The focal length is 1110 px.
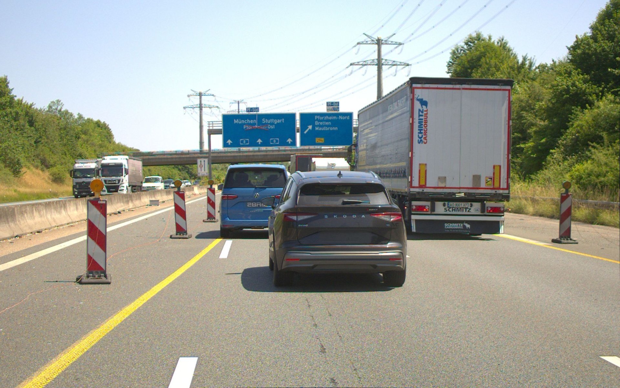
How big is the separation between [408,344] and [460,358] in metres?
0.84

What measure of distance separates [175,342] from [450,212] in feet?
57.9

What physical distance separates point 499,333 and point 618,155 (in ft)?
121

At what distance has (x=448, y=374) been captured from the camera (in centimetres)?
864

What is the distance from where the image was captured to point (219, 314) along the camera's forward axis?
40.4 feet

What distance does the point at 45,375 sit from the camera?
8.42 m

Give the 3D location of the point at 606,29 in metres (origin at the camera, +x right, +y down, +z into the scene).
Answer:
(17.38, -9.24, 64.40)

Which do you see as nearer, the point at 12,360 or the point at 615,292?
the point at 12,360

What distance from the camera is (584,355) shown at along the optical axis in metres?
9.71

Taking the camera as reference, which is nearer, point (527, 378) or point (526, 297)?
point (527, 378)

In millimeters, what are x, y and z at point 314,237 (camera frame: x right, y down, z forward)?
(87, 601, 14233)

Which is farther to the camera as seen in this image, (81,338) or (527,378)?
(81,338)

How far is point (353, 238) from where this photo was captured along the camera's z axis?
14236 millimetres

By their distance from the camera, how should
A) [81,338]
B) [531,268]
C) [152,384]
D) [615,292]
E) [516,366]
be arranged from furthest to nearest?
1. [531,268]
2. [615,292]
3. [81,338]
4. [516,366]
5. [152,384]

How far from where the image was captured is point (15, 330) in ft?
35.6

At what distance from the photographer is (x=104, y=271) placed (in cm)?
1600

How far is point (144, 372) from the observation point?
864cm

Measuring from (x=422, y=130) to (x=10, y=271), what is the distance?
472 inches

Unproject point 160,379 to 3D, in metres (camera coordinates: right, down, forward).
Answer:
(-1.11, 1.41, 8.35)

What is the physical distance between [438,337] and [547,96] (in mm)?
61897

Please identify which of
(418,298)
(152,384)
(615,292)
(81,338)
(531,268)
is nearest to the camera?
(152,384)

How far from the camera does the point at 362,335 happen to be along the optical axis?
10.8 metres

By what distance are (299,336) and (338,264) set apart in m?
3.59
